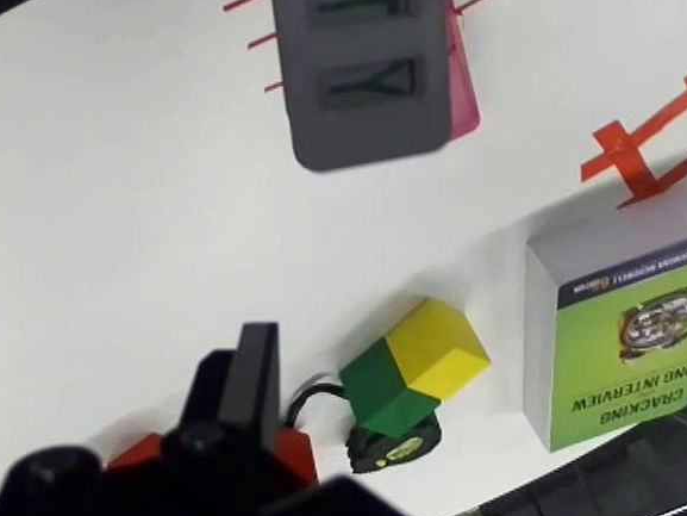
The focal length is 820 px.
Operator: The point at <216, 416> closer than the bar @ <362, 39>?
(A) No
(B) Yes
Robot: (B) Yes
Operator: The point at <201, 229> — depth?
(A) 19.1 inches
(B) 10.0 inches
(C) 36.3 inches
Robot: (A) 19.1 inches
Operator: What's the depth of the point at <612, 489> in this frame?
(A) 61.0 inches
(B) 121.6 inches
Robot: (B) 121.6 inches
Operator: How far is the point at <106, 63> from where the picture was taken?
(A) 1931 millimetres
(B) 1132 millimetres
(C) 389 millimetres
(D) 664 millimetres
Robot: (C) 389 millimetres
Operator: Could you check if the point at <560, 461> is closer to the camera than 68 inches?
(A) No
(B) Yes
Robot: (B) Yes
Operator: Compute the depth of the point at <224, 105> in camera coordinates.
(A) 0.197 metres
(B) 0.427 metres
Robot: (B) 0.427 metres
